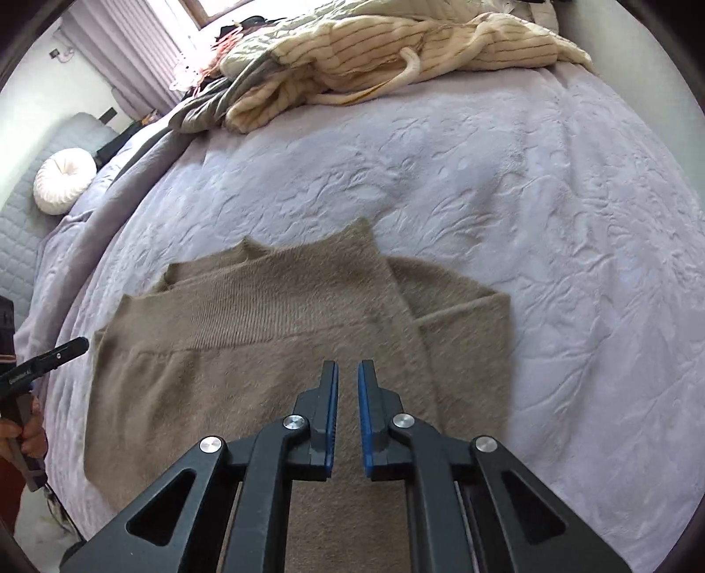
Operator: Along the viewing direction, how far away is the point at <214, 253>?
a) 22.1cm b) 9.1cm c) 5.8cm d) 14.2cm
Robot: a
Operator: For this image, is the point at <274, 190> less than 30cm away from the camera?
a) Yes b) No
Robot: a
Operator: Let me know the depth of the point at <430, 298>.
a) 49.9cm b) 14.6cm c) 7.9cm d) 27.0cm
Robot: b
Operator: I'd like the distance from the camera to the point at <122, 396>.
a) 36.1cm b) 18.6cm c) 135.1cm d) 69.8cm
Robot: b
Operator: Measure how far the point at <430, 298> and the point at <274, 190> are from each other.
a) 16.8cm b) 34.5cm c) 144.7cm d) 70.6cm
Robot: a
